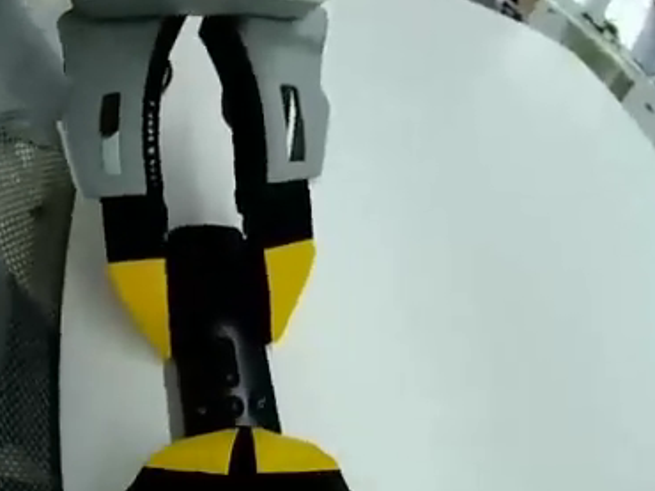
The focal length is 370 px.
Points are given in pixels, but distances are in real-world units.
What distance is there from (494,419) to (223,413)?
0.465ft

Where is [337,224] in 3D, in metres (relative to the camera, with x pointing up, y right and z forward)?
(0.012, 0.006, 0.210)

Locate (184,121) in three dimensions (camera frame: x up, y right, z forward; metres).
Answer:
(0.083, -0.091, 0.224)

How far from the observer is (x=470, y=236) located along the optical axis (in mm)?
238

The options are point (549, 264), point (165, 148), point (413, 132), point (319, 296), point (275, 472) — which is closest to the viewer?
point (275, 472)

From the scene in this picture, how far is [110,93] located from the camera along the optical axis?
0.10 m

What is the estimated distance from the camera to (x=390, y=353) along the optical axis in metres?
0.18

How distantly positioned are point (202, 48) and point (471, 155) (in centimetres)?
24.7

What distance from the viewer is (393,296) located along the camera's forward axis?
0.641ft

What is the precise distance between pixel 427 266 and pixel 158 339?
0.15 m

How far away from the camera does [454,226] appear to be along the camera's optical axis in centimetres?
23.9

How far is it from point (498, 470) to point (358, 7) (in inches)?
20.09

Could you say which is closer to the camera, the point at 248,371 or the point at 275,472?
the point at 275,472

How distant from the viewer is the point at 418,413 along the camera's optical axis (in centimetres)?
16.4

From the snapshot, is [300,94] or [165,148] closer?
[300,94]

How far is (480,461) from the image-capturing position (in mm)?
158

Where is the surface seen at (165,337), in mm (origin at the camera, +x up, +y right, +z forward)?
(-38, -64, 137)

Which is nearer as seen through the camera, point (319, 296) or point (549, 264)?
point (319, 296)

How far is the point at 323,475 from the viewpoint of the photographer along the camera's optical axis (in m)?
0.08

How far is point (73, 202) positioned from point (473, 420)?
0.26 metres

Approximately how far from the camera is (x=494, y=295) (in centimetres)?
21.8

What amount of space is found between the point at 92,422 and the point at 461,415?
173 mm

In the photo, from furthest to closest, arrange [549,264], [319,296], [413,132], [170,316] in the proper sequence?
[413,132] → [549,264] → [319,296] → [170,316]
